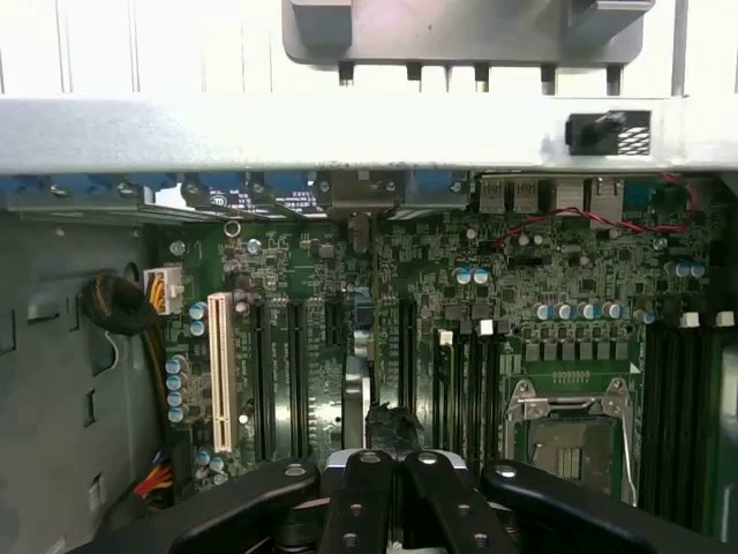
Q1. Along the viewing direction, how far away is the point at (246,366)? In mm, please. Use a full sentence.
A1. The point at (246,366) is at a depth of 254 mm.

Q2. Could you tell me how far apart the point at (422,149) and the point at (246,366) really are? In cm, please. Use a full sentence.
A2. The point at (246,366) lies at a distance from the point at (422,149) of about 19.0 cm.

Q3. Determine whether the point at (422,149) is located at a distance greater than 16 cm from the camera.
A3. no

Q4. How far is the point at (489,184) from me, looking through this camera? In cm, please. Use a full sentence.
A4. From the lens, the point at (489,184) is about 23.4 cm away.

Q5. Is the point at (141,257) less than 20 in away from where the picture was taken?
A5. yes

